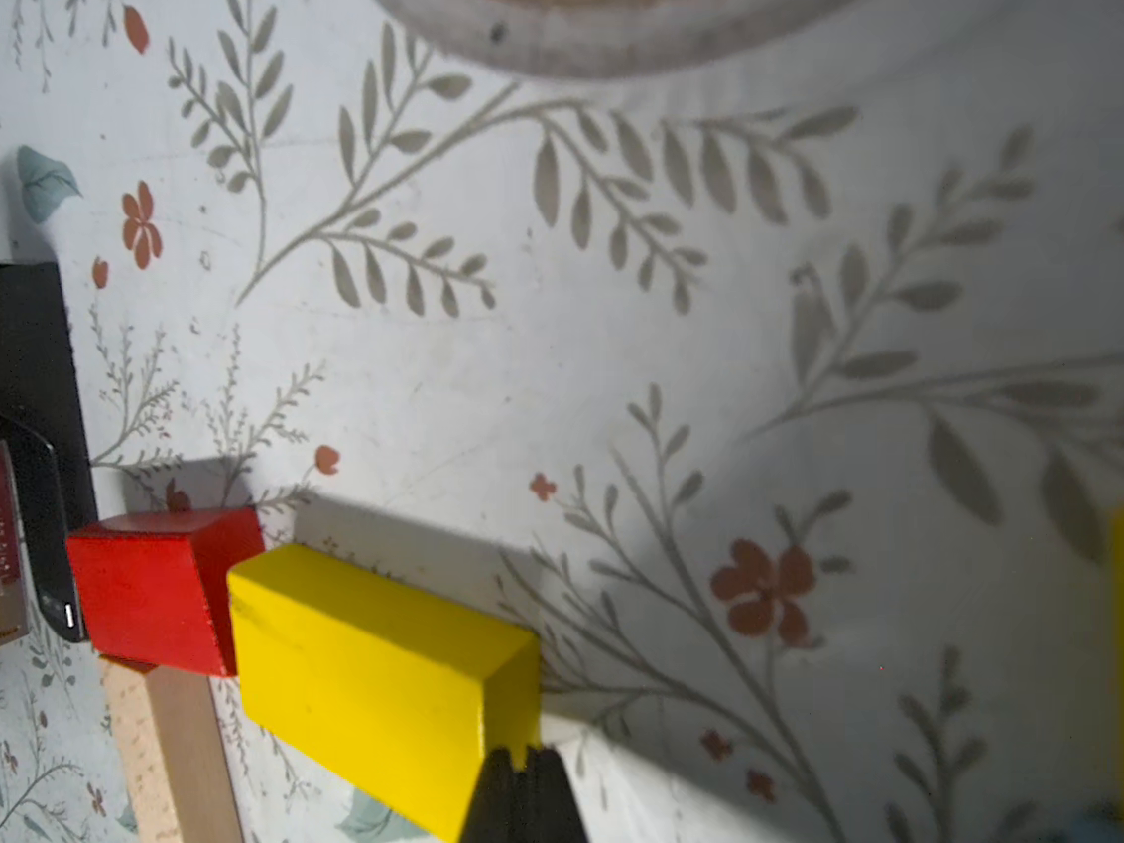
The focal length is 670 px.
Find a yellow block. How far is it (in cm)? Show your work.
Pixel: (384, 678)
Opposite edges: (318, 762), (424, 592)
Apparent span = √((424 - 318)² + (762 - 592)²) = 200 px
Real span ≈ 3.3 cm
Depth = focal length × real span / apparent span = 670 × 3.3 / 200 = 11.1 cm
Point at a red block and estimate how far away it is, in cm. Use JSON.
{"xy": [153, 562], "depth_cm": 14.1}
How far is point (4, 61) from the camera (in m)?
0.169
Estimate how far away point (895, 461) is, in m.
0.073
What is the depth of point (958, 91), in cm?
6.4
